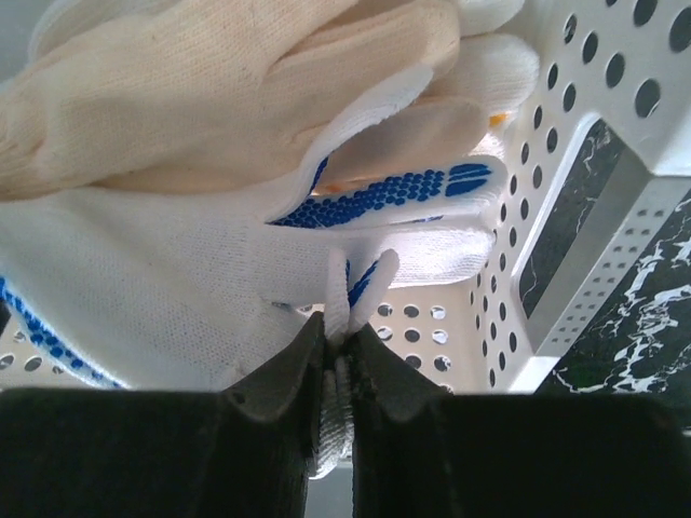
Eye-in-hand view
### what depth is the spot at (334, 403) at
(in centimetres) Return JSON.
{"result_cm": 11.3}

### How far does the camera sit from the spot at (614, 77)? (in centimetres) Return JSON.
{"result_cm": 10.8}

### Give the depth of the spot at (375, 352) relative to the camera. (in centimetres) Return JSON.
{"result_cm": 10.1}

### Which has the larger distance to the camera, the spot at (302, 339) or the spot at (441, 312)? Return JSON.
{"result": "spot at (441, 312)"}

